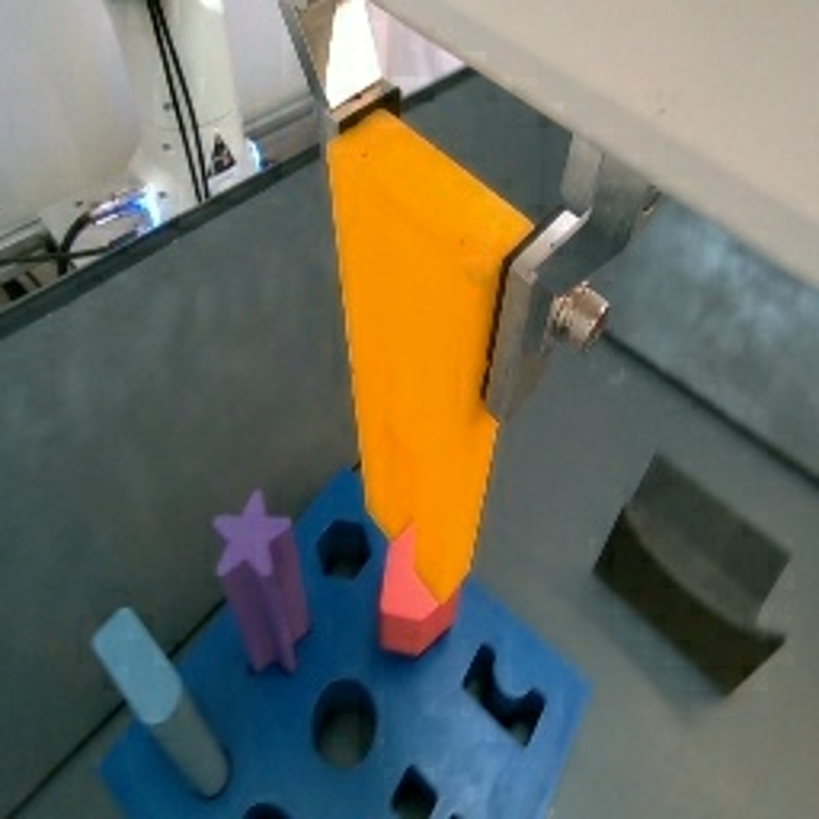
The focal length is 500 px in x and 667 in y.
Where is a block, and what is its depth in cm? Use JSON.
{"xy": [260, 574], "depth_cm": 26.4}
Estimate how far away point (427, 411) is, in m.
0.15
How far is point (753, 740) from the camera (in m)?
0.37
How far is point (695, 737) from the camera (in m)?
0.37
